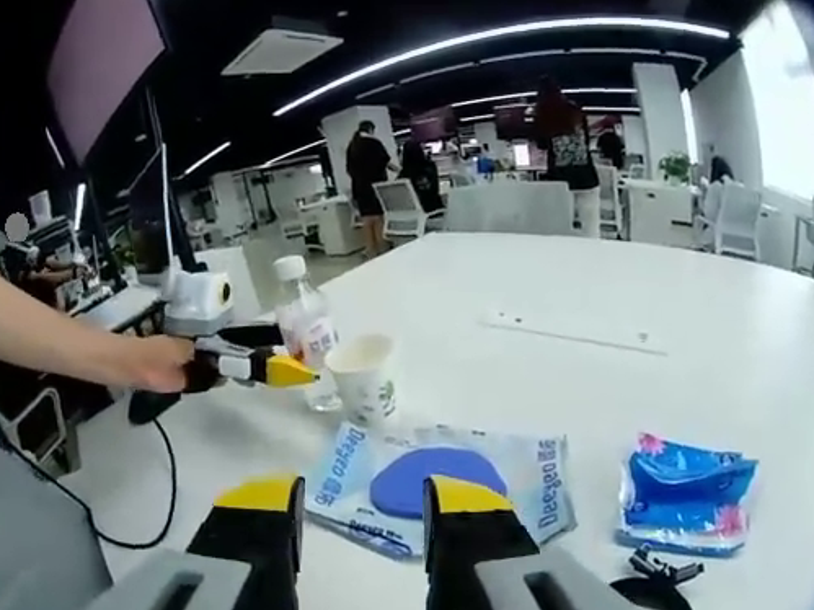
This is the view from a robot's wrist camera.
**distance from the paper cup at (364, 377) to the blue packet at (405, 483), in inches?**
4.0 inches.

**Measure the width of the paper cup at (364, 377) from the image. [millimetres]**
53 millimetres.

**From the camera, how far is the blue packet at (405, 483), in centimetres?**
26.4 centimetres.

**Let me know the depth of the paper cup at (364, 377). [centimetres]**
30.9 centimetres.

